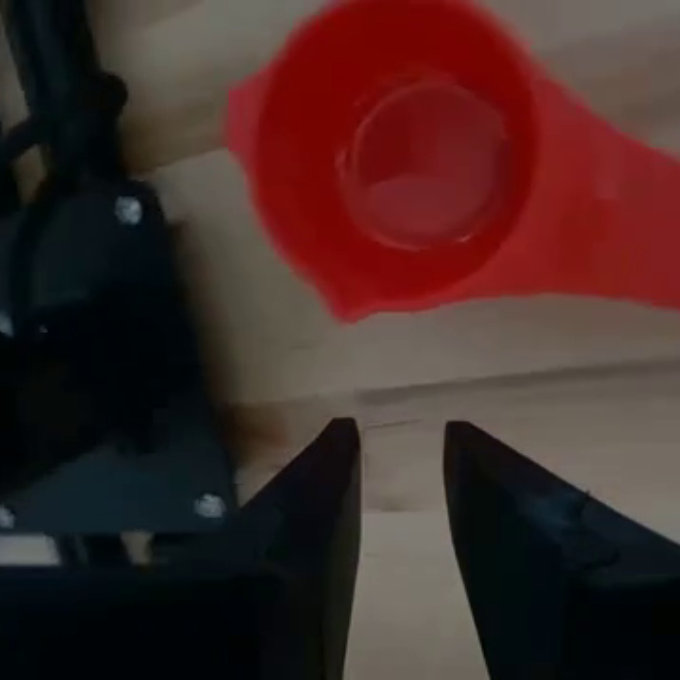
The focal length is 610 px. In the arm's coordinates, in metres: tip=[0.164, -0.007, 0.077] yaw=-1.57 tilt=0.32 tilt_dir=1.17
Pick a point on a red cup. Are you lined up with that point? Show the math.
Red cup: pixel (452, 189)
Where the gripper would land: (472, 339)
Error right in the image ~ -0.007 m
Error up in the image ~ 0.047 m
Image right, in the arm's axes = (cos(yaw), sin(yaw)) = (cos(-1.57), sin(-1.57)) = (0.001, -1.000)
Image up, in the arm's axes = (-sin(yaw), cos(yaw)) = (1.000, 0.001)
Move = error right * image right + error up * image up = -0.007 * (0.001, -1.000) + 0.047 * (1.000, 0.001) = (0.047, 0.007) m
Target = tip + move = (0.164, -0.007) + (0.047, 0.007) = (0.211, 0.000) m
Distance to move = sqrt(0.047**2 + 0.007**2) = 0.048 m
Lined up (within 0.02 m)? 0.048 >= 0.02, so no
